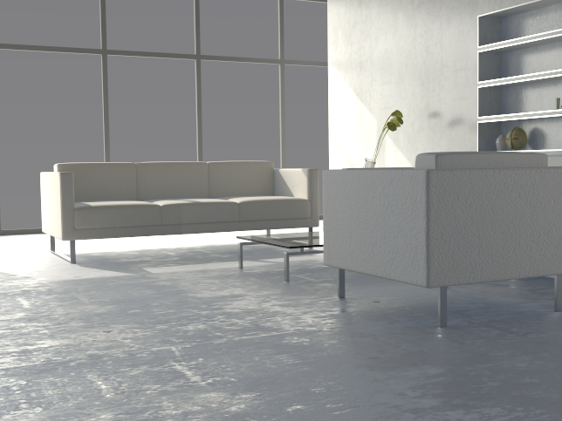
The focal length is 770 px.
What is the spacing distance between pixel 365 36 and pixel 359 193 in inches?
156

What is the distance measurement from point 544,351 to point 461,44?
3.66 m

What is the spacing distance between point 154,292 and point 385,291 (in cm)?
113

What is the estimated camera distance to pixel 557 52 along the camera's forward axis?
5.14 meters

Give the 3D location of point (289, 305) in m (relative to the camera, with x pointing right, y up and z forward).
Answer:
(0.04, -0.42, 3.40)

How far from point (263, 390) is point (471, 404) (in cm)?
56

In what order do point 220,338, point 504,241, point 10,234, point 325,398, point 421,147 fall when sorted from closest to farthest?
point 325,398
point 220,338
point 504,241
point 421,147
point 10,234

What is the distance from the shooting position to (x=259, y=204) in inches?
220

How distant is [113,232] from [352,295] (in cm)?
209

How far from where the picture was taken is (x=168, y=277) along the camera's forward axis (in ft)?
14.2

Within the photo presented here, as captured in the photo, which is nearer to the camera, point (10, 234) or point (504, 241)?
point (504, 241)

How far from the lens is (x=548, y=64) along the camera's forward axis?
17.1ft

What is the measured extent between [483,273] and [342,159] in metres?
4.46

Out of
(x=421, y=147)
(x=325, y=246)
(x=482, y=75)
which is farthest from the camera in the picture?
(x=421, y=147)

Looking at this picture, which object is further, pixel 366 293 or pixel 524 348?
pixel 366 293

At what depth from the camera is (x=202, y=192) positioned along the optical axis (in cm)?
603

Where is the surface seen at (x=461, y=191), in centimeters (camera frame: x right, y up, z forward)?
(67, 7, 287)

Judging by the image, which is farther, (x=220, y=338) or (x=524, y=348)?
(x=220, y=338)

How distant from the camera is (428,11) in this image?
19.8ft

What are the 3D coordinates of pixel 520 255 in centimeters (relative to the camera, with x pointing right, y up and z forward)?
(94, -18, 301)

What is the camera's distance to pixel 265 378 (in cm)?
223

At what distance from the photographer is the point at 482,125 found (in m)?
5.57

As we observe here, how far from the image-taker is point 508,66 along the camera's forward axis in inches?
219
